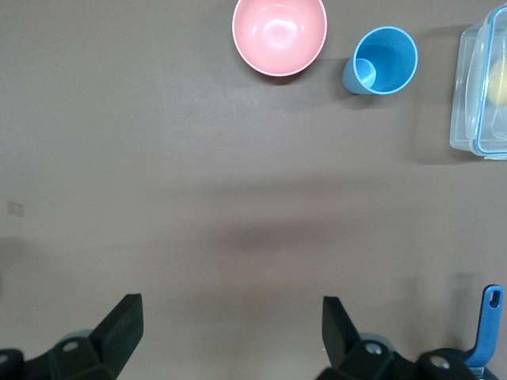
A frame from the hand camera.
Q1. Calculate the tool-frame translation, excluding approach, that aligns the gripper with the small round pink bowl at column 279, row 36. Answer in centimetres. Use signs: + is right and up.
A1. 5.1, 26.3

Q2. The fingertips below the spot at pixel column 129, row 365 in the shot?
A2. no

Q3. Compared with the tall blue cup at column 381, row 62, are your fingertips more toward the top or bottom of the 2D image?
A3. bottom

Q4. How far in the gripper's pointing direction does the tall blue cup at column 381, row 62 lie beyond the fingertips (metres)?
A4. 0.324

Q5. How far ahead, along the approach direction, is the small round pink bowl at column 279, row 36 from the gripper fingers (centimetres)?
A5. 34.0

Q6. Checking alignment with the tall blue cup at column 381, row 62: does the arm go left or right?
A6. right

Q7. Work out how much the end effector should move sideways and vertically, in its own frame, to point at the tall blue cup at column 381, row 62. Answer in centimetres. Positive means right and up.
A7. 20.5, 22.0

